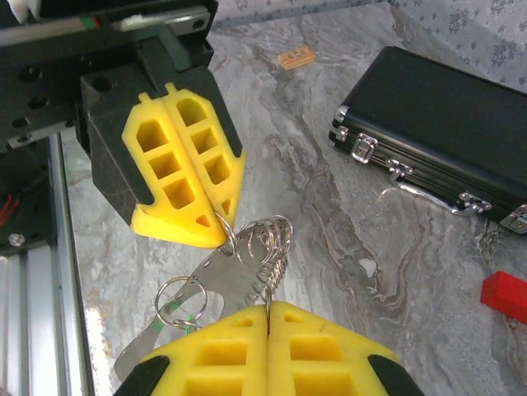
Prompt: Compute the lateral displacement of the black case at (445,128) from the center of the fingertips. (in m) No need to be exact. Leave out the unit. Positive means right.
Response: +0.22

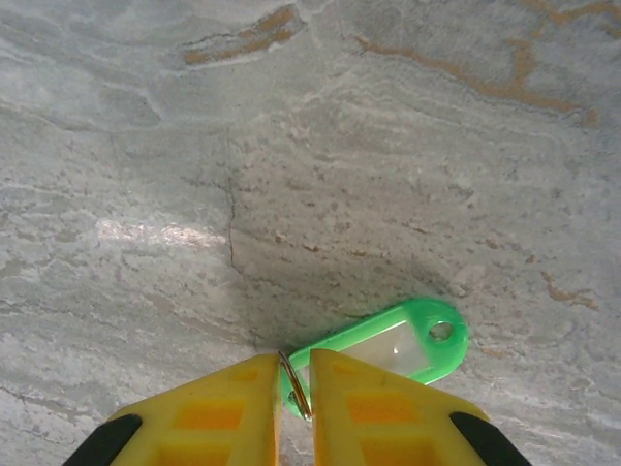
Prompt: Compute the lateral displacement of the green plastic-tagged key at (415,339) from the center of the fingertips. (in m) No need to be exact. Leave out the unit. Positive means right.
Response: +0.03

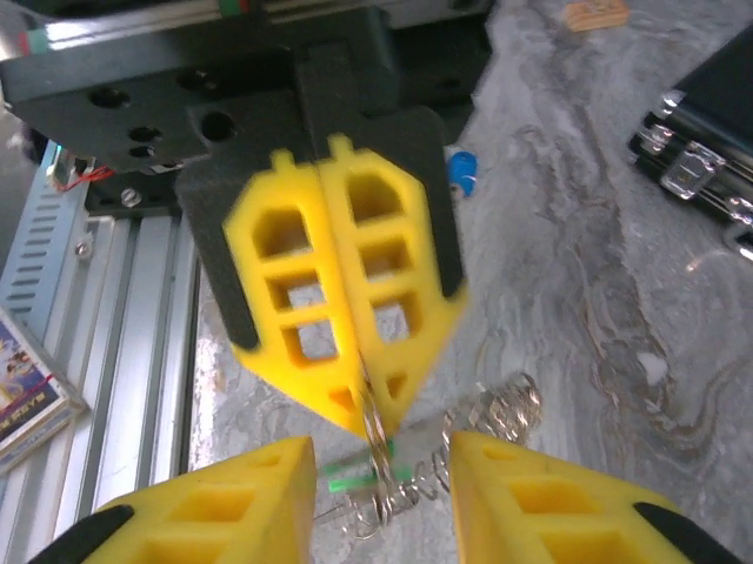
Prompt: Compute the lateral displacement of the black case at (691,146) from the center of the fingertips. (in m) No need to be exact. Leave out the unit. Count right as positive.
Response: +0.22

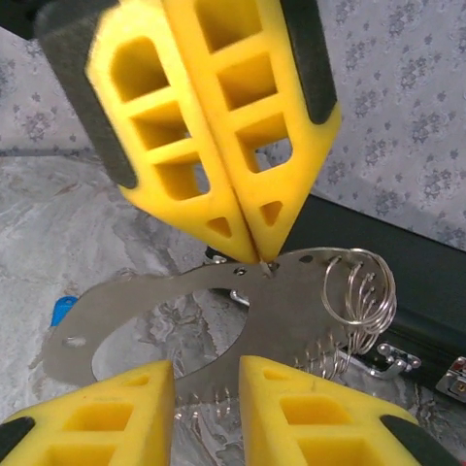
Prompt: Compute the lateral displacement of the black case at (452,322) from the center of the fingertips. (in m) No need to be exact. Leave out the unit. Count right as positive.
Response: +0.21

